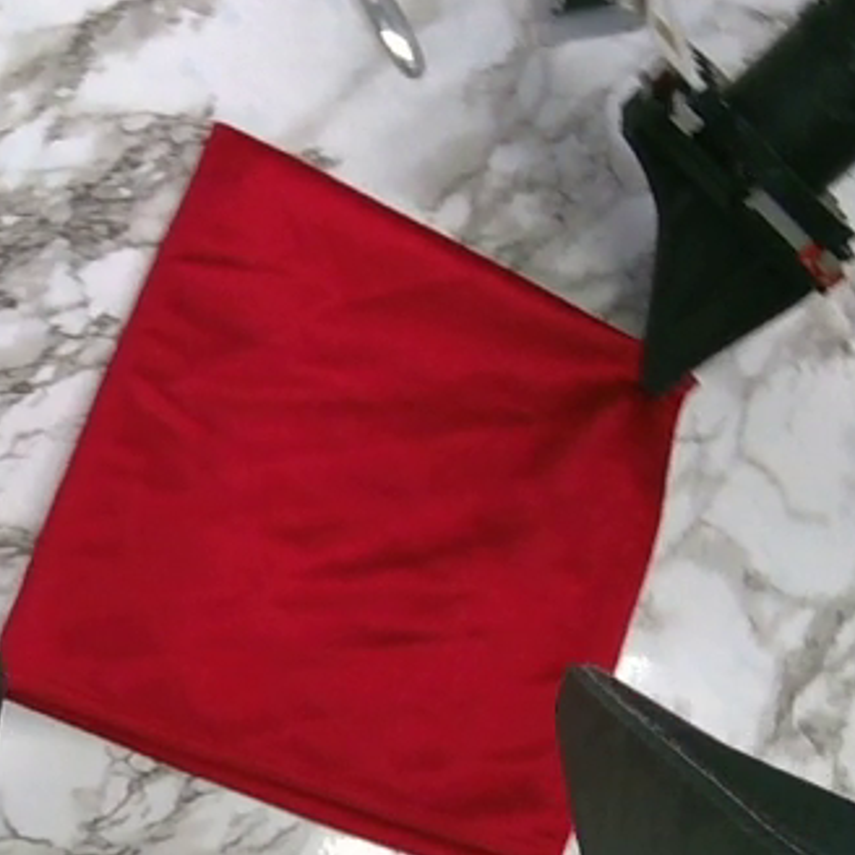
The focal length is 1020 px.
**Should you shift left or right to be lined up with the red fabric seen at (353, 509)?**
Right.

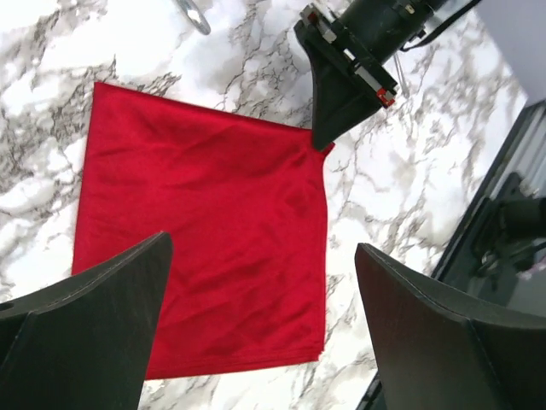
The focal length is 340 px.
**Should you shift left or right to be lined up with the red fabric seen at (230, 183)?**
Left.

